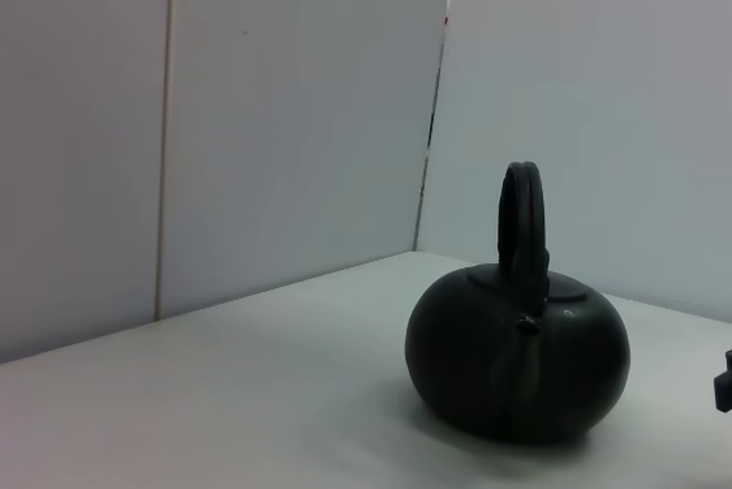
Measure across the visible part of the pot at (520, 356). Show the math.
Physical size: about 11.7 cm
Opposite edges: (456, 270), (624, 384)
Size in the image = sqrt((624 - 456)^2 + (384 - 270)^2) = 203 px
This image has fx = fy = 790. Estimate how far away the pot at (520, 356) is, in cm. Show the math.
Depth = focal length * physical size / size in the image = 790 * 11.7 / 203 = 45.5 cm
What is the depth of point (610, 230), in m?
0.842
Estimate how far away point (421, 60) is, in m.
0.827
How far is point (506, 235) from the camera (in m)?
0.474
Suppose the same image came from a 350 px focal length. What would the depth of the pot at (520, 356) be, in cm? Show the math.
Depth = focal length * physical size / size in the image = 350 * 11.7 / 203 = 20.2 cm
